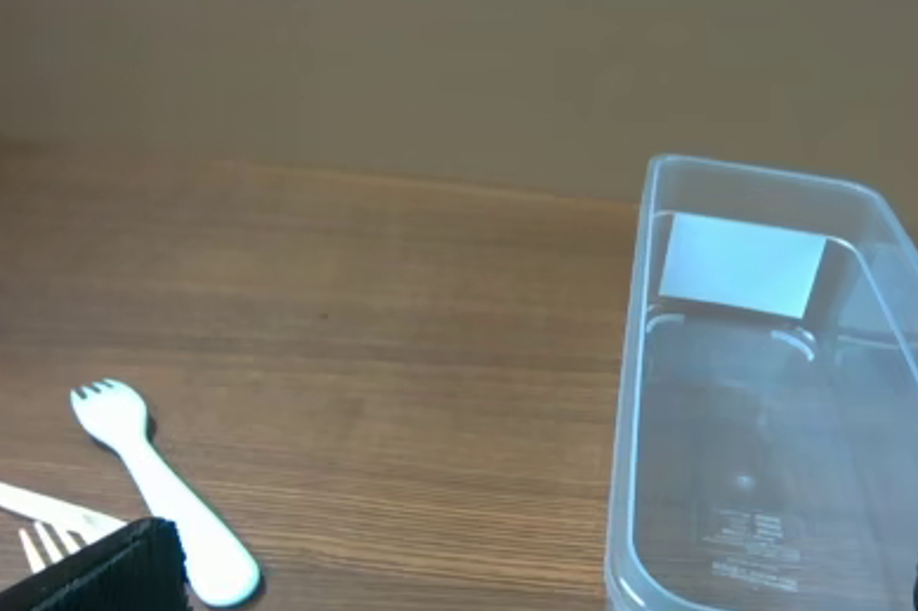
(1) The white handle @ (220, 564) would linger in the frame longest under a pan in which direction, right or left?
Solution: left
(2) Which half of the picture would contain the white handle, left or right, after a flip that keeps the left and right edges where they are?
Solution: left
